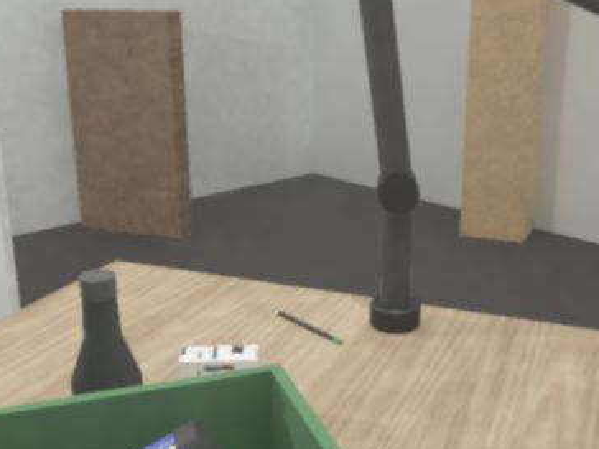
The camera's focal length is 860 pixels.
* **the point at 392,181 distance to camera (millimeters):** 1090
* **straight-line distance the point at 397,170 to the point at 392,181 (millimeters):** 17
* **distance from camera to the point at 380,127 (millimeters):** 1084
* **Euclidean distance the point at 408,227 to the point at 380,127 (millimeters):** 139
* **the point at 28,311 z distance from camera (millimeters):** 1244
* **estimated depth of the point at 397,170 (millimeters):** 1094
